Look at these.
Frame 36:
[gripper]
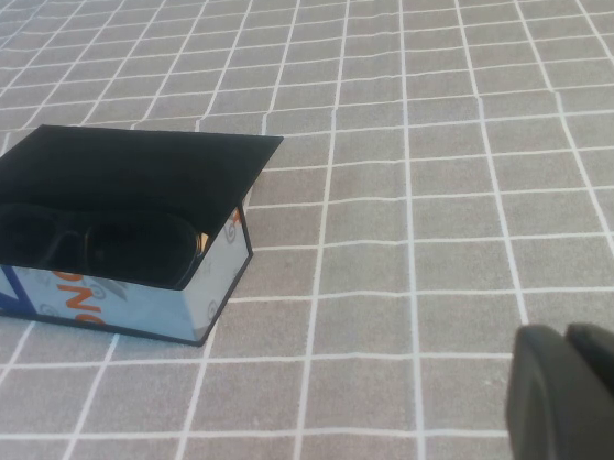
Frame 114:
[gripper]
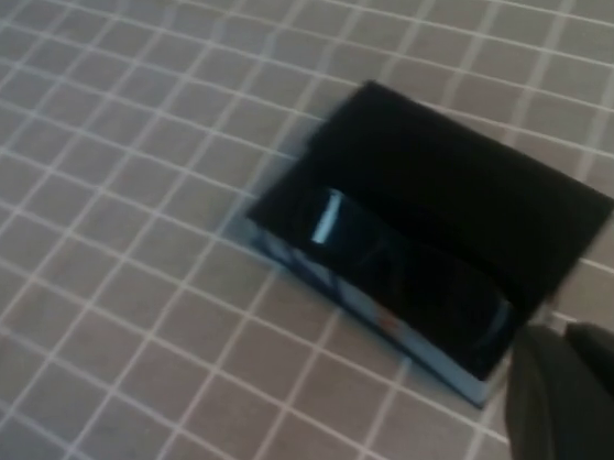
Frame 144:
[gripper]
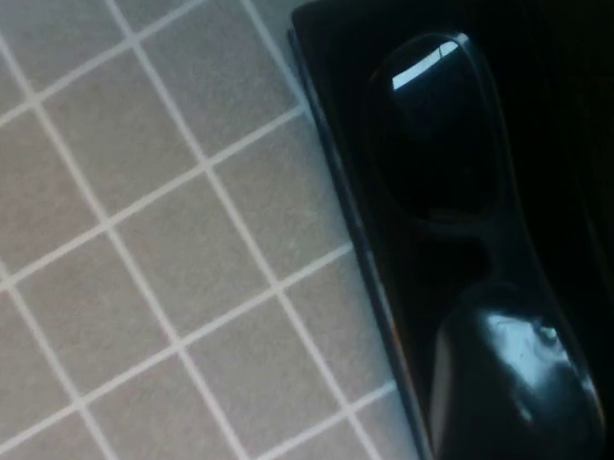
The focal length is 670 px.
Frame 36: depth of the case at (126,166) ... 14.8 in.
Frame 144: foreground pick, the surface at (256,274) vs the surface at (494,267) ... The surface at (494,267).
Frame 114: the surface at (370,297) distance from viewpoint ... 14.0 in.
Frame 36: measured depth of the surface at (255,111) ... 19.2 in.
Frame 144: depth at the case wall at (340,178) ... 8.0 in.
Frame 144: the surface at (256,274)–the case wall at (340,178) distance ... 1.8 in.
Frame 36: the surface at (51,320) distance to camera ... 13.3 in.
